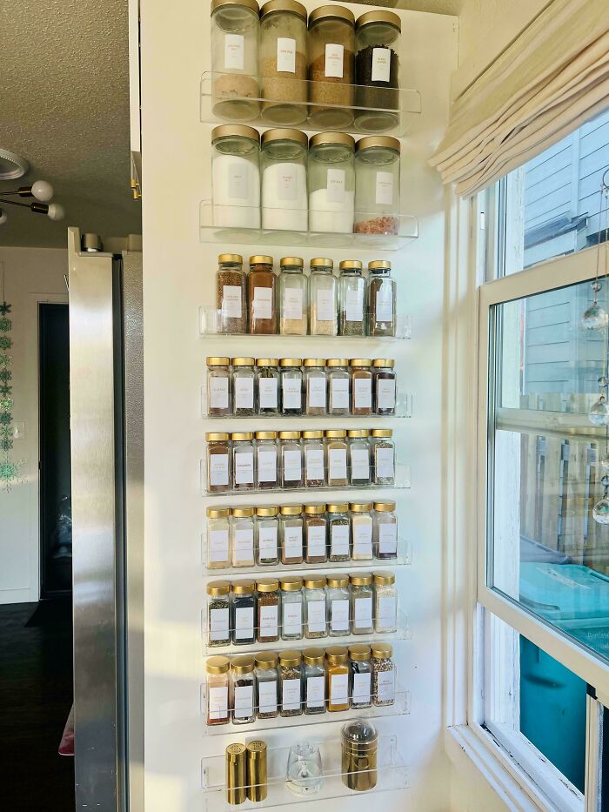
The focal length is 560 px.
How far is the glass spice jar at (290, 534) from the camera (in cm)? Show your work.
Opposite edges: (291, 505), (291, 564)
Physical size ≈ 14.1 cm
Size in pixels = 564 − 505 = 59 px
Depth = focal length × physical size / size in pixels = 560 × 14.1 / 59 = 133.8 cm
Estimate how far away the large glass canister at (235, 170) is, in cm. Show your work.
Opposite edges: (236, 124), (235, 229)
Physical size ≈ 23.1 cm
Size in pixels = √((236 − 235)² + (229 − 124)²) = 105 px
Depth = focal length × physical size / size in pixels = 560 × 23.1 / 105 = 123.2 cm
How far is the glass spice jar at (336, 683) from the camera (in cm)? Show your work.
Opposite edges: (337, 645), (339, 711)
Physical size ≈ 16.0 cm
Size in pixels = √((339 − 337)² + (711 − 645)²) = 66 px
Depth = focal length × physical size / size in pixels = 560 × 16.0 / 66 = 135.8 cm
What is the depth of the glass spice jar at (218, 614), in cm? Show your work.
Opposite edges: (218, 581), (219, 646)
Physical size ≈ 15.2 cm
Size in pixels = √((219 − 218)² + (646 − 581)²) = 65 px
Depth = focal length × physical size / size in pixels = 560 × 15.2 / 65 = 131.0 cm
